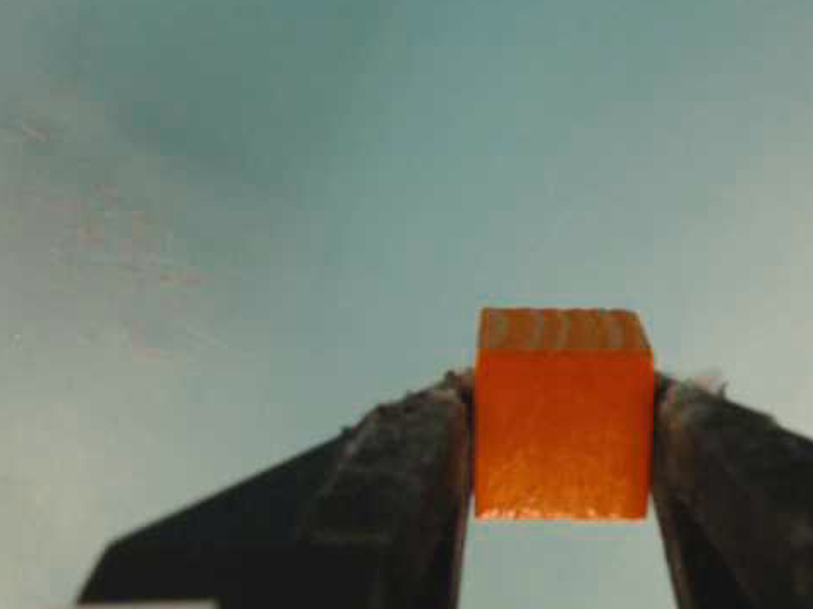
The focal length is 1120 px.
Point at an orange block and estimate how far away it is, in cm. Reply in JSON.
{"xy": [563, 417], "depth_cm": 14.0}
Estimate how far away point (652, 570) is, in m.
0.348
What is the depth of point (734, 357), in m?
0.332
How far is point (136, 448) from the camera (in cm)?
35.2
